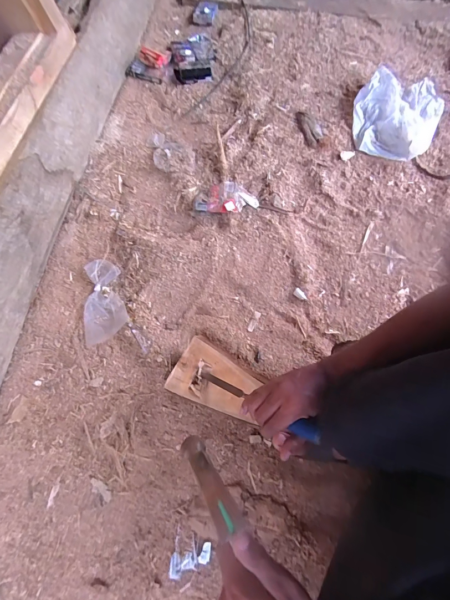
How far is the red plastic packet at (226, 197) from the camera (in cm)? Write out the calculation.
Edges: (193, 203), (257, 199)
Real size ≈ 14.2 cm
Size in the image = √((257 − 193)² + (203 − 199)²) = 64 px
Focal length ≈ 310 px
Distance = focal length × real size / size in the image = 310 × 14.2 / 64 = 68.8 cm
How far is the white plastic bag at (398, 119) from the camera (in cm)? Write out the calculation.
Edges: (385, 66), (360, 151)
Real size ≈ 21.3 cm
Size in the image = √((385 − 360)² + (151 − 66)²) = 89 px
Distance = focal length × real size / size in the image = 310 × 21.3 / 89 = 74.2 cm
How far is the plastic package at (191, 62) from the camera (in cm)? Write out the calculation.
Edges: (190, 36), (200, 81)
Real size ≈ 13.4 cm
Size in the image = √((200 − 190)² + (81 − 36)²) = 46 px
Distance = focal length × real size / size in the image = 310 × 13.4 / 46 = 90.3 cm
